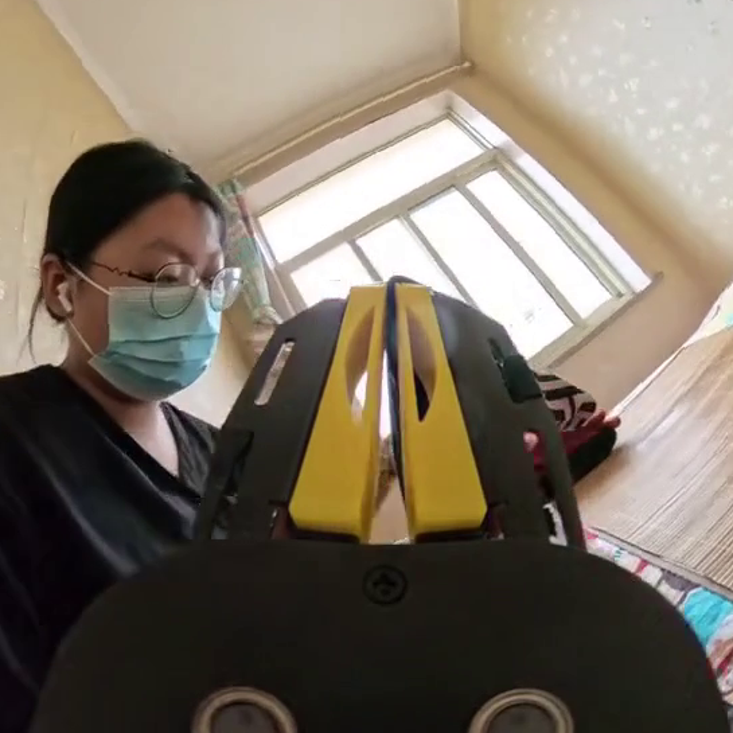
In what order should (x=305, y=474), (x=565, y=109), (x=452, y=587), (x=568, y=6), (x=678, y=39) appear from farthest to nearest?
(x=565, y=109)
(x=568, y=6)
(x=678, y=39)
(x=305, y=474)
(x=452, y=587)

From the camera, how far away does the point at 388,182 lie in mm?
2841

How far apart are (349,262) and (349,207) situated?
495 millimetres

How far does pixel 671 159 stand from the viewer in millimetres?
1565

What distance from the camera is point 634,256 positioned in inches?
81.58

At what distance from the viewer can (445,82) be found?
8.545 ft

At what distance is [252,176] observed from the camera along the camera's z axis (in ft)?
8.804

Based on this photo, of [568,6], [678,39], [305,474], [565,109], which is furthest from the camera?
[565,109]

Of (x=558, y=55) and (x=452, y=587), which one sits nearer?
(x=452, y=587)

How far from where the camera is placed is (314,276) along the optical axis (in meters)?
2.807

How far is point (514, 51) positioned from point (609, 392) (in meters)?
2.480

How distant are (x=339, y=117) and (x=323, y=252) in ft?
3.842

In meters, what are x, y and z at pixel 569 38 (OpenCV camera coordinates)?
(1.270, -1.960, 1.510)

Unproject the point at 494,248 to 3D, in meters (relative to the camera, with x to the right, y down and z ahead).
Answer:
(0.939, -0.842, 2.553)

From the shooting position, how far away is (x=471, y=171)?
2718 mm

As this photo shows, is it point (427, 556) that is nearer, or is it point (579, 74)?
point (427, 556)

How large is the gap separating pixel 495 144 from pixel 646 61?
1.526 m

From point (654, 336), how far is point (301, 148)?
291.1 cm

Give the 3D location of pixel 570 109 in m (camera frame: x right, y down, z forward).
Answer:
(1.463, -1.754, 1.993)

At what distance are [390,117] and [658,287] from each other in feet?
8.012

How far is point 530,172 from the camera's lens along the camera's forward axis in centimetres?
251.4

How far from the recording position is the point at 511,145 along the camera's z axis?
2494mm
